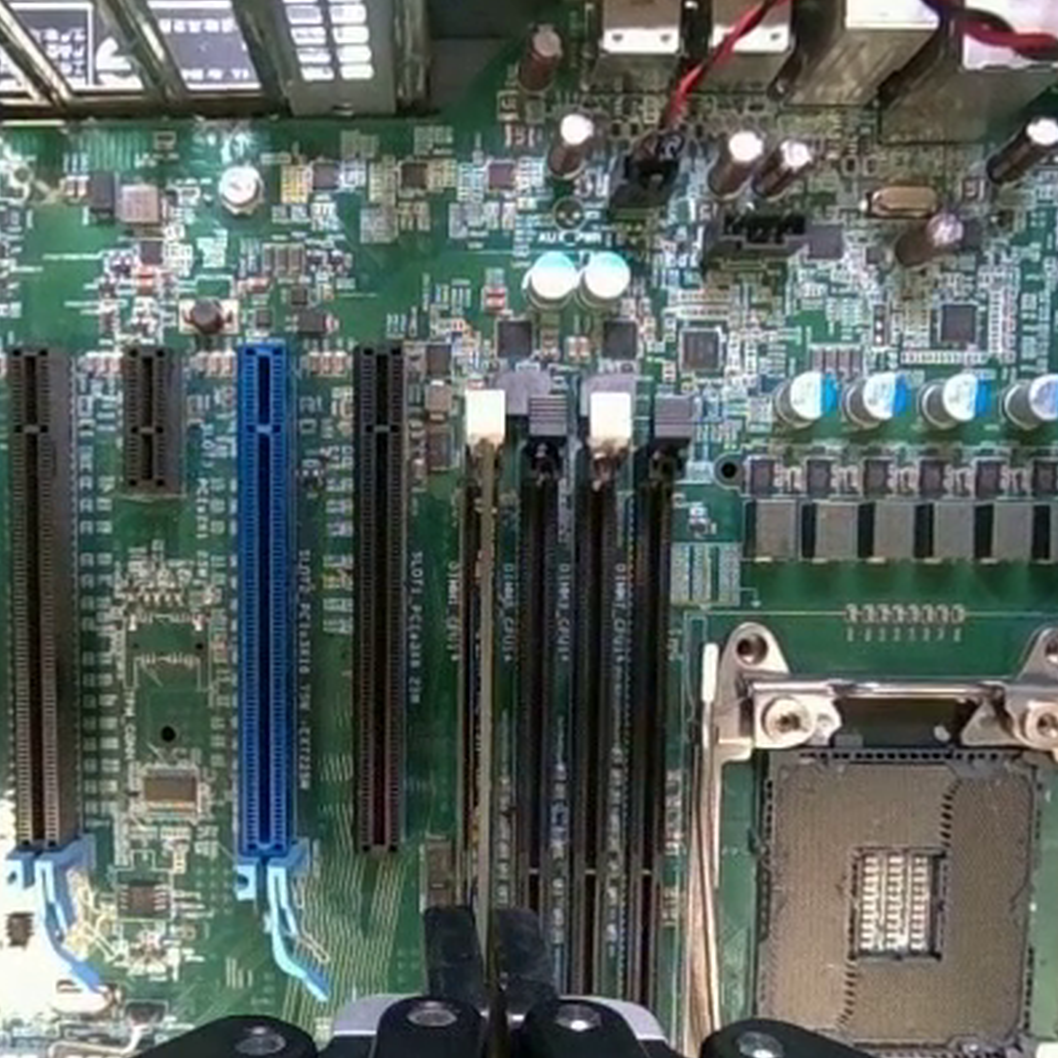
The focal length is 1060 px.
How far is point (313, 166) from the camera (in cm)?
18.6
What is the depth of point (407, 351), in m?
0.19
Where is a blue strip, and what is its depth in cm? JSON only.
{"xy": [265, 605], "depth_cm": 18.9}
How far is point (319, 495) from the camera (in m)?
0.19
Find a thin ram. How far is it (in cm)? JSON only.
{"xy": [479, 669], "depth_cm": 18.7}
